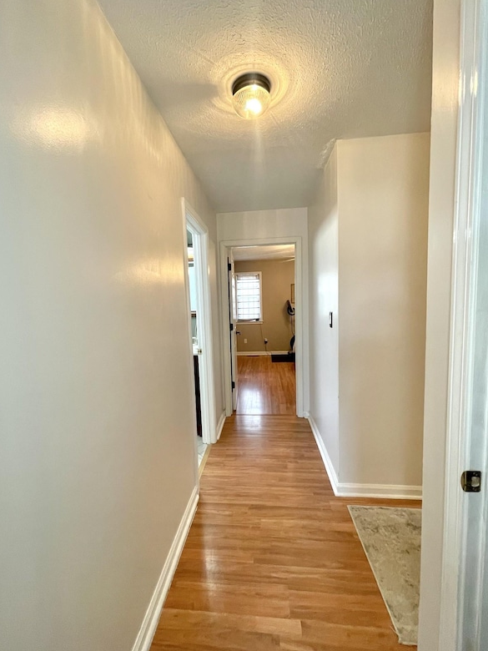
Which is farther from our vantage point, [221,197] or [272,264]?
[272,264]

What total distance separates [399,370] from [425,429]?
3.56 ft

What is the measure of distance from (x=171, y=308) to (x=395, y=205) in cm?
155

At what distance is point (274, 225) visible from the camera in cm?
327

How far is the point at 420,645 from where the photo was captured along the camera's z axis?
101 cm

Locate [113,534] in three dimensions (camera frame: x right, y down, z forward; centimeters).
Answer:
(-44, 70, 96)

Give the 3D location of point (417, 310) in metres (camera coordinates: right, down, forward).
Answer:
(1.13, -0.10, 1.93)

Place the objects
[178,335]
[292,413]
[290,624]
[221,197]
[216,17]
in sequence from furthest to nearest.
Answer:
[292,413]
[221,197]
[178,335]
[290,624]
[216,17]

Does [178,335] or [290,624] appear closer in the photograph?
[290,624]

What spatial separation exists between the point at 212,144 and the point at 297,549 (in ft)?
8.08

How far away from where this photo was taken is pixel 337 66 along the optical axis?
4.19 ft

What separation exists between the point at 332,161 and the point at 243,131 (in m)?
0.68

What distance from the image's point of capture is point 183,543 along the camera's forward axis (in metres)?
1.64

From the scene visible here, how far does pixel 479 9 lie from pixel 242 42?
81 cm

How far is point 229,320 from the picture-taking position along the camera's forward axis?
3.55 metres

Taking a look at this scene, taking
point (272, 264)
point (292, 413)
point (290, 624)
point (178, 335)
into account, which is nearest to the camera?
point (290, 624)

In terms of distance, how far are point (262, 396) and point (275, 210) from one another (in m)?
2.55

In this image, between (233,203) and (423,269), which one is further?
(233,203)

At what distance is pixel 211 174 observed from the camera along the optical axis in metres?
2.28

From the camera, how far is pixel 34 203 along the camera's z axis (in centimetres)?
67

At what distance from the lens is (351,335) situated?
1.98m

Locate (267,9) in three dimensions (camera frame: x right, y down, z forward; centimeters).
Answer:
(8, -110, 101)

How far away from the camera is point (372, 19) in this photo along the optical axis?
1076 millimetres
